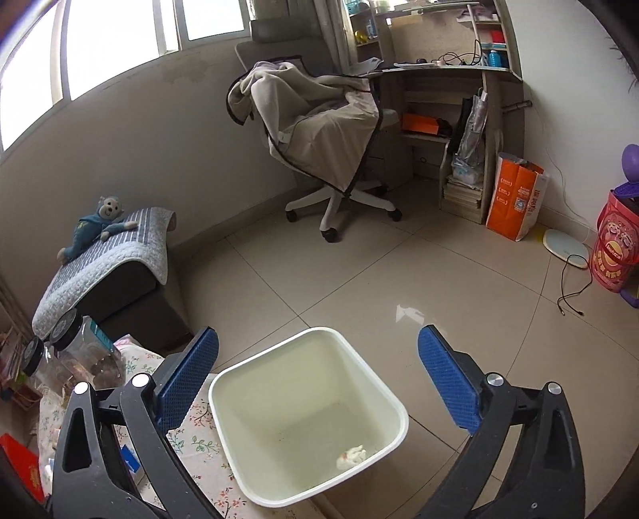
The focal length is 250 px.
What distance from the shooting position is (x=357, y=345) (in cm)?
63.8

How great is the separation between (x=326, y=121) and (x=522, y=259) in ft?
2.956

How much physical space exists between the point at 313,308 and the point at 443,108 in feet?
4.094

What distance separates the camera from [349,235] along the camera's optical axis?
1.066 metres

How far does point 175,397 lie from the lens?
2.61 inches

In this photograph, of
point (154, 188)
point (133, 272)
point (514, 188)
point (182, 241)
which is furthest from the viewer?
point (182, 241)

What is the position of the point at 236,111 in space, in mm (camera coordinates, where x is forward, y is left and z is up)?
(881, 358, 644)

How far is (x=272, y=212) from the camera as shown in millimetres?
1406

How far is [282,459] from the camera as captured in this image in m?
0.369

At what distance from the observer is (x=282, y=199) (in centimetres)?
141.3

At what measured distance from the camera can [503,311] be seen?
1.952 feet

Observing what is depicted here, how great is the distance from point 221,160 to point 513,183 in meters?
1.344

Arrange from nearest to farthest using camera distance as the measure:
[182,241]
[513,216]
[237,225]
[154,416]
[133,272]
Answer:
1. [154,416]
2. [133,272]
3. [513,216]
4. [182,241]
5. [237,225]

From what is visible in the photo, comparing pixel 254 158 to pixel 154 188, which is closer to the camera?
pixel 154 188

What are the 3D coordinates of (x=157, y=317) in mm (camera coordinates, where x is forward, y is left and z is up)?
(616, 489, -172)

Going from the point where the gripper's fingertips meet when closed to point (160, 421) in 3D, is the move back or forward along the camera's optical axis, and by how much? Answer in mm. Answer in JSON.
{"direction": "back", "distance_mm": 76}

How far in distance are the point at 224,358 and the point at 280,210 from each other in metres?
0.954

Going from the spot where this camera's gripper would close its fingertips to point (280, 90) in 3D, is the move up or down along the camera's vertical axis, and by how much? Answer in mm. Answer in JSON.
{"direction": "up", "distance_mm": 634}

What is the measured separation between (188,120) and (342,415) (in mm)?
1299

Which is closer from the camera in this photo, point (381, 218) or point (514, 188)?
point (514, 188)

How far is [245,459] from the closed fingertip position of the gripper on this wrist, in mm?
278

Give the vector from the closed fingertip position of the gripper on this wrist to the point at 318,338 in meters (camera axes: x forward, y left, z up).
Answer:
(0.244, 0.004, -0.085)

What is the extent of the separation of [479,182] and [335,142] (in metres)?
0.675

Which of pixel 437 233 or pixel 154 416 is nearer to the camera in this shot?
pixel 154 416

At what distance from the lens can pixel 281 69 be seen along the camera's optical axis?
0.771 metres

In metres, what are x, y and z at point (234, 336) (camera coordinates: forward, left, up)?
(0.730, 0.273, -0.241)

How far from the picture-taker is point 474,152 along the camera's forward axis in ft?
2.577
